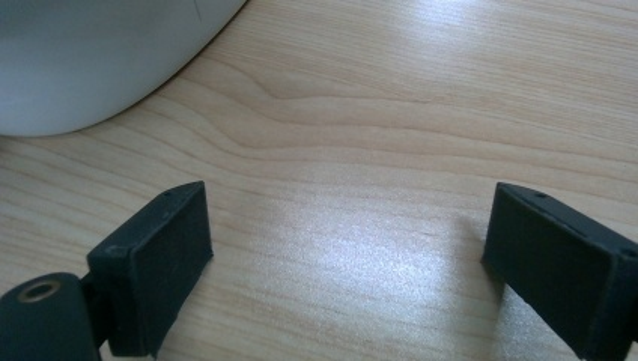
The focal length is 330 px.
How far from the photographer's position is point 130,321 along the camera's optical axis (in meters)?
0.060

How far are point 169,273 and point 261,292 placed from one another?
0.032 metres

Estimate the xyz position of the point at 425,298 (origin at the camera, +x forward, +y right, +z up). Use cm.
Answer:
(9.3, 3.1, -3.4)

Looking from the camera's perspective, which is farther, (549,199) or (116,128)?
(116,128)

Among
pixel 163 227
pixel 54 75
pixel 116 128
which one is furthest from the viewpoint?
pixel 116 128

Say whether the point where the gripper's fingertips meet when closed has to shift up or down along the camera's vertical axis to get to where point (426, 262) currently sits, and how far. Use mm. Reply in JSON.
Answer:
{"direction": "down", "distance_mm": 18}

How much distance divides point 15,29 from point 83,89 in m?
0.026

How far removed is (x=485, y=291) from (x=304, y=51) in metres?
0.113

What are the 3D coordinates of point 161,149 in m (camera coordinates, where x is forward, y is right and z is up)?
(0.118, -0.057, 0.011)

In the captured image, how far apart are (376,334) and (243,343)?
0.036m

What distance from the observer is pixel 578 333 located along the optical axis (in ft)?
0.200

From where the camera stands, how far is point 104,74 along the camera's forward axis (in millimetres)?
105

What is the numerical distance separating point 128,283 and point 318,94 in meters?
0.095

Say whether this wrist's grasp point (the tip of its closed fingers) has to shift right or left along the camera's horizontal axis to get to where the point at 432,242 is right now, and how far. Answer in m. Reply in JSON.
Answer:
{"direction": "right", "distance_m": 0.026}

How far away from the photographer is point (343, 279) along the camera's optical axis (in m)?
0.096

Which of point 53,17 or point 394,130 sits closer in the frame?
point 53,17

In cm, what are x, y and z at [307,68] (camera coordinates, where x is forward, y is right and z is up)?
(13.6, -0.4, 4.6)

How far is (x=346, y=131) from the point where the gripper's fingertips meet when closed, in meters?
0.026

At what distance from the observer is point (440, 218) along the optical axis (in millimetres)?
105

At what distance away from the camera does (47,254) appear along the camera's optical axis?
0.100 meters

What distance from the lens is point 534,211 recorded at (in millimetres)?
70

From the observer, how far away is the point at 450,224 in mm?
104

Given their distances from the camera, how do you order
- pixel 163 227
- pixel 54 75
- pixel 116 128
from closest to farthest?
pixel 163 227
pixel 54 75
pixel 116 128

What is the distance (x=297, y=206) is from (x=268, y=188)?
0.47 inches

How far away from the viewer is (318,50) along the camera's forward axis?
0.141m

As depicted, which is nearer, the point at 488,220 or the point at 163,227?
the point at 163,227

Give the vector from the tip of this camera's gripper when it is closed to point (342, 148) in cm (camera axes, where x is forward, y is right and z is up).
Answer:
(0.5, 0.0, 1.8)
